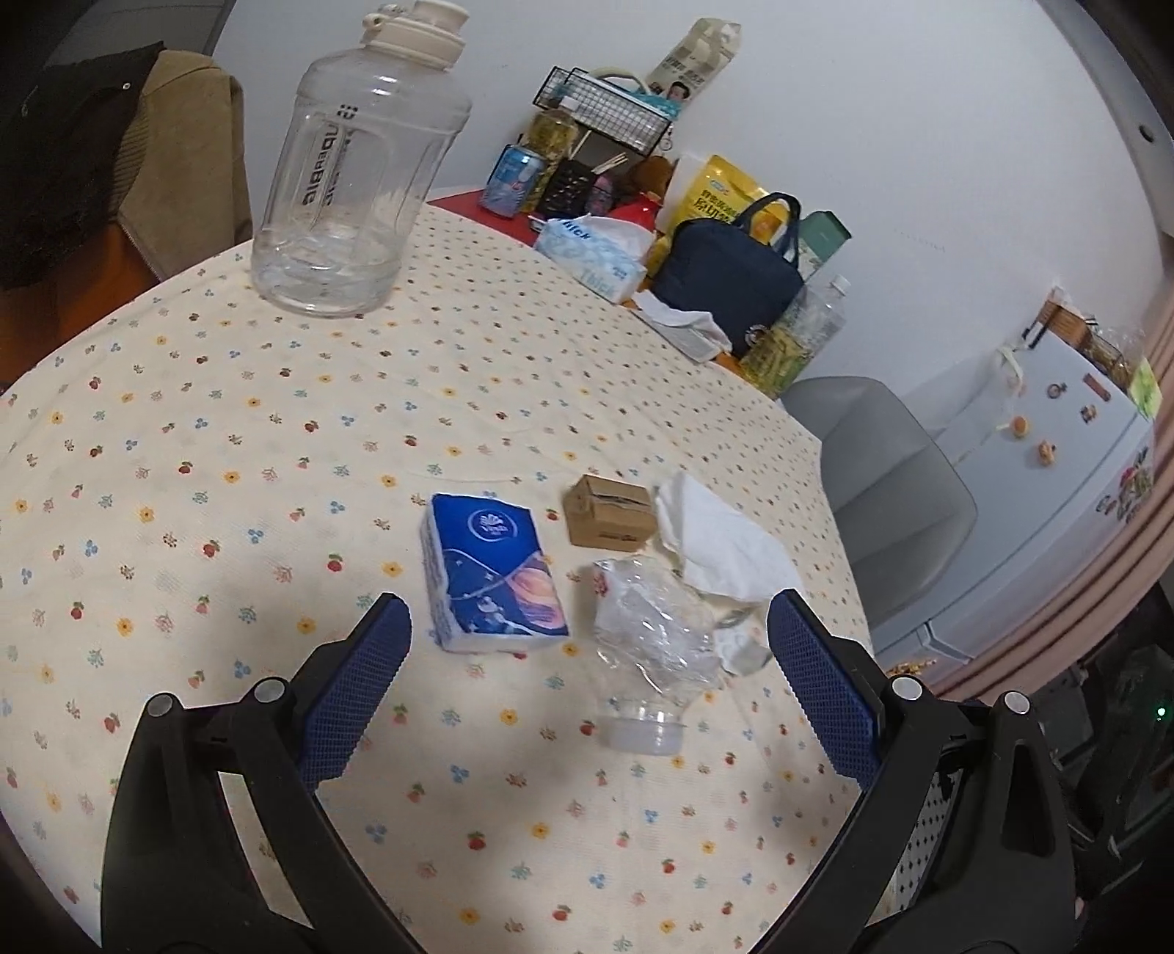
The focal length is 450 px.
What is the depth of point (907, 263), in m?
0.84
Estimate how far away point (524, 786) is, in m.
0.14
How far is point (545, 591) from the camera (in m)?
0.20
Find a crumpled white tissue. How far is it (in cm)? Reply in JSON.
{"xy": [716, 544], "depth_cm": 27.4}
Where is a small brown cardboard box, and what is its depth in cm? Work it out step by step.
Pixel: (607, 512)
Opposite edges: (564, 507), (657, 521)
Span in pixels = √((657 - 564)² + (521 - 507)²) = 94 px
Actual span ≈ 5.4 cm
Depth = focal length · actual span / span in pixels = 450 · 5.4 / 94 = 25.9 cm
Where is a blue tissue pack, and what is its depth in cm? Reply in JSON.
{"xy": [492, 580], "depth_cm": 17.9}
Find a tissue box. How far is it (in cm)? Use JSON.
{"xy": [591, 254], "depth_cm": 52.5}
